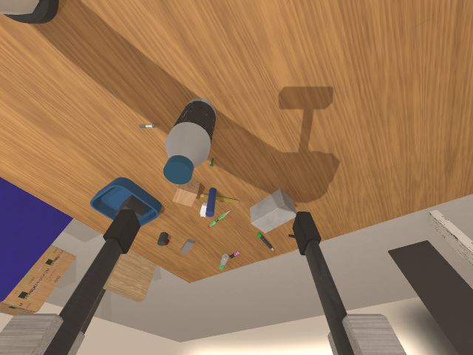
<question>Estimate how far the box near column 273, row 211 sits to the left or right of the gripper tips.</question>
<answer>Right: 9.7 cm.</answer>
<question>In which lateral direction, left or right, does the plug sit relative to the gripper?</question>
<answer>Left.</answer>
<question>Which way is the bottle from the fingertips, left or right, and how far?</question>
<answer>Left: 4.0 cm.</answer>
<question>I want to know how far the box near column 273, row 211 is from the camera.</question>
<answer>42.5 cm.</answer>
<question>Euclidean distance, fingertips → the bolt near column 147, row 126?</question>
<answer>29.0 cm.</answer>
